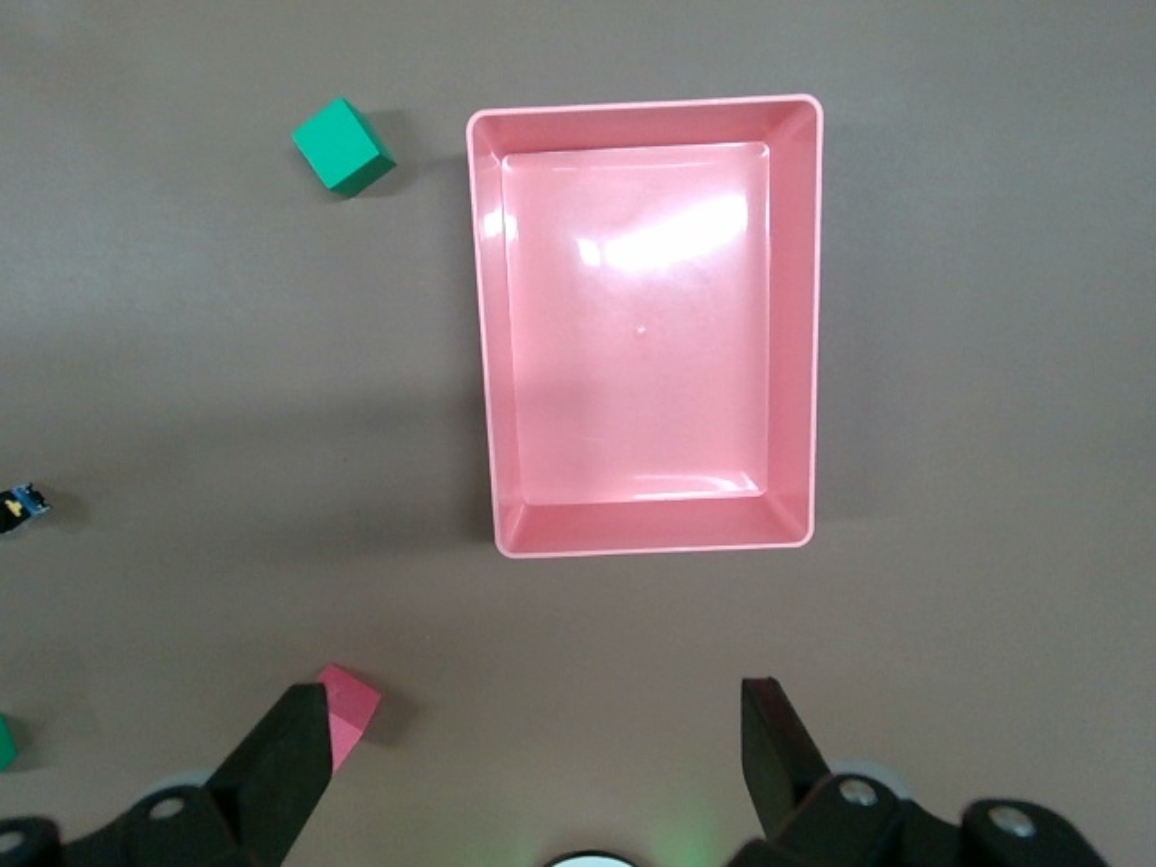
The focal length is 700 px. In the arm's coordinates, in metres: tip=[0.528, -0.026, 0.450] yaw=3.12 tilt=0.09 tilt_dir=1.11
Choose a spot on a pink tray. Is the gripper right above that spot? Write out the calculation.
Pink tray: pixel (642, 542)
Spot straight below the gripper: (583, 403)
Error right in the image: about 0.046 m
Error up in the image: about -0.095 m
Image right, in the arm's axes = (cos(yaw), sin(yaw)) = (cos(3.12), sin(3.12)) = (-1.000, 0.022)
Image up, in the arm's axes = (-sin(yaw), cos(yaw)) = (-0.022, -1.000)
Move = error right * image right + error up * image up = 0.046 * (-1.000, 0.022) + (-0.095) * (-0.022, -1.000) = (-0.044, 0.096) m
New position = tip + move = (0.528, -0.026) + (-0.044, 0.096) = (0.484, 0.070) m
Length of the move = sqrt((-0.044)^2 + 0.096^2) = 0.106 m
Lined up (within 0.02 m)? 0.106 >= 0.02, so no
